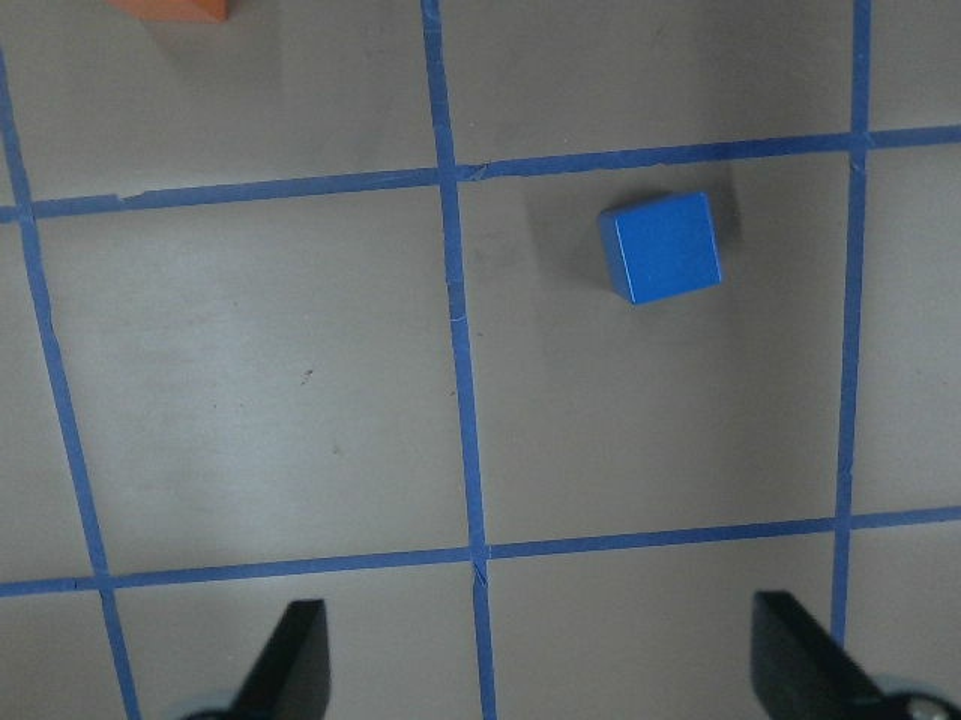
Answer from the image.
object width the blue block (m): 0.059
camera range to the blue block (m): 0.361
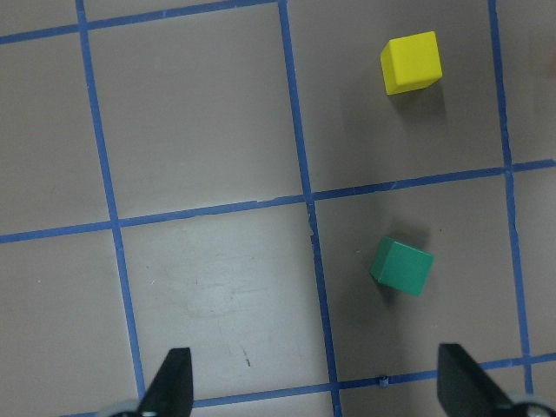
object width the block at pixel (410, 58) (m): 0.060
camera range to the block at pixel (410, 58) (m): 0.429
